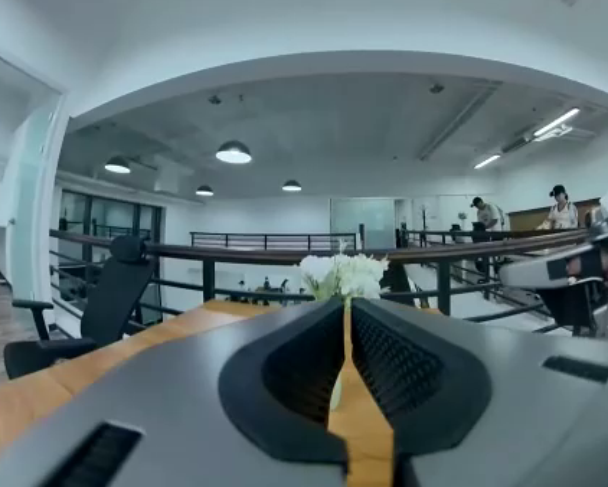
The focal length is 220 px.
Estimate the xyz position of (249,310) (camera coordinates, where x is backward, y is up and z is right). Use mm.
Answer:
(-990, -299, -241)

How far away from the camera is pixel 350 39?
935 millimetres

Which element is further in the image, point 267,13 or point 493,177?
point 493,177

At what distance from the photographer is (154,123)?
4123 millimetres

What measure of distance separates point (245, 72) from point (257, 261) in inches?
49.01

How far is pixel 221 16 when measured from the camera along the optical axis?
1156mm

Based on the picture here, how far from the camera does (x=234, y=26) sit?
3.685ft

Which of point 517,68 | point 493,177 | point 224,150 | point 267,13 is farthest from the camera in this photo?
point 493,177

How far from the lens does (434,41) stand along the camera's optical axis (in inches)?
32.13

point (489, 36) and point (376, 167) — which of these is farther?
point (376, 167)

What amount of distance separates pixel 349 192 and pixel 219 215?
448.7cm

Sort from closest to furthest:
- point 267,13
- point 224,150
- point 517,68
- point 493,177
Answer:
point 517,68
point 267,13
point 224,150
point 493,177

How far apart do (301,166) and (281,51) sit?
563.8 cm

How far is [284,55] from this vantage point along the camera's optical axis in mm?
1032

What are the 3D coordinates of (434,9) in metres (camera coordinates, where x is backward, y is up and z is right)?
(-0.788, 1.624, 0.854)

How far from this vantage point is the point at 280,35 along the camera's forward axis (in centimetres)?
103.9

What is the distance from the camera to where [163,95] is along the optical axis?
1.428m

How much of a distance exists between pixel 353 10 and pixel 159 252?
6.860 ft

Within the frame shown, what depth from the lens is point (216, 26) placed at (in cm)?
116.0

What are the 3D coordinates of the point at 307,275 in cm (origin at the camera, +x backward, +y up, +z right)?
(-40.4, -5.9, 0.6)

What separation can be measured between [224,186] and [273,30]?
648.2cm

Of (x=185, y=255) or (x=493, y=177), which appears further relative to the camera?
(x=493, y=177)

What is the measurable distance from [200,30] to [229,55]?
54.8 centimetres
